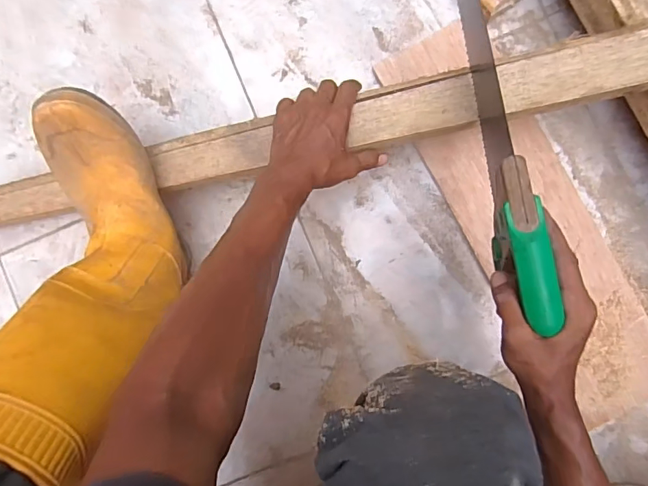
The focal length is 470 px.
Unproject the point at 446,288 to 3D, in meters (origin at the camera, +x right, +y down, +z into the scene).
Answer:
(0.163, 0.059, 0.602)

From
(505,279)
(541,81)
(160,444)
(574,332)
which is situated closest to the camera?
(160,444)

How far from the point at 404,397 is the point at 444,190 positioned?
364mm

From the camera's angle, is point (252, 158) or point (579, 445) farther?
point (252, 158)

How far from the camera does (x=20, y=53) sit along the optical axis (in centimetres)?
66.4

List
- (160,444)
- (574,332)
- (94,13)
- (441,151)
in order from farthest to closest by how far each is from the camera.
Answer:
1. (94,13)
2. (441,151)
3. (574,332)
4. (160,444)

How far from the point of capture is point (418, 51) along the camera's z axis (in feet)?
1.918

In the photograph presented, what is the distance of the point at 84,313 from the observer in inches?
15.50

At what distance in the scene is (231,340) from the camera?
33.7cm

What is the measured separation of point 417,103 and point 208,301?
0.293 meters

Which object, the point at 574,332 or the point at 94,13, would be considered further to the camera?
the point at 94,13

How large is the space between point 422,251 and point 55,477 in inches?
17.21

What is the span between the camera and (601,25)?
0.485 metres

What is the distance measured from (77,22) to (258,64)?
10.21 inches

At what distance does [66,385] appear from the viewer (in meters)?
0.335

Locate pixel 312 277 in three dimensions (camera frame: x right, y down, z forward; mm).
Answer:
(-12, 45, 622)

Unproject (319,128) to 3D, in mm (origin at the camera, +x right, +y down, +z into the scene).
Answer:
(-2, -114, 457)

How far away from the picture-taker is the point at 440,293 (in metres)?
0.604

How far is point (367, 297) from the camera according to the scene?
0.612 metres

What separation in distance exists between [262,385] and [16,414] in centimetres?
35.7

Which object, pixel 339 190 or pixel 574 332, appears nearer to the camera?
pixel 574 332

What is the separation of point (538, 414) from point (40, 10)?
2.564 feet

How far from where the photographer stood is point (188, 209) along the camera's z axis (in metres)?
0.634
